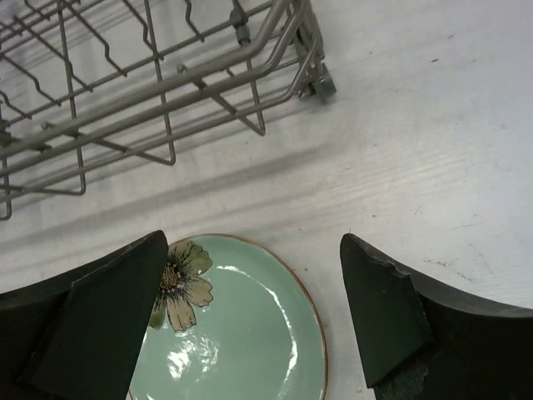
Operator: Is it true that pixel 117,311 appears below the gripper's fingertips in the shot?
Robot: Yes.
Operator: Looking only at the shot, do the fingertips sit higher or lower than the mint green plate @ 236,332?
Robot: In the shot, the fingertips appear higher than the mint green plate @ 236,332.
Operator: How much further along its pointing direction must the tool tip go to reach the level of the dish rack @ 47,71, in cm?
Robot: For the fingertips to be even with the dish rack @ 47,71, the arm must advance 29.5 cm.
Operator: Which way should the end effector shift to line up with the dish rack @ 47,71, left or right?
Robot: Horizontally, the dish rack @ 47,71 is offset from the gripper to the left.
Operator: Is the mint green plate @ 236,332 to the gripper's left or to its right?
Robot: Compared with the jaws, the mint green plate @ 236,332 is off to the left.
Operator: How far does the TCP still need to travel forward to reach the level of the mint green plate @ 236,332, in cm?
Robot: The forward offset of the mint green plate @ 236,332 from the gripper's fingertips along the gripper's axis is 1.4 cm.
